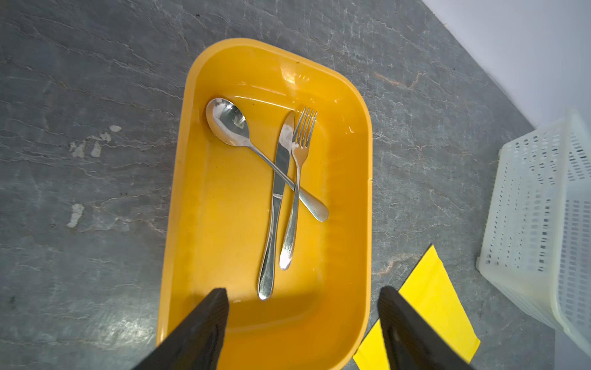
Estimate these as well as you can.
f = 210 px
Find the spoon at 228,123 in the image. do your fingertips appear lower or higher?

lower

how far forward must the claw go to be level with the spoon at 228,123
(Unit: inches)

5.3 in

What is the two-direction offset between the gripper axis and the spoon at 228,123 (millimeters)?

left by 63 mm, up by 46 mm

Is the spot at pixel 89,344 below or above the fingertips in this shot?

below

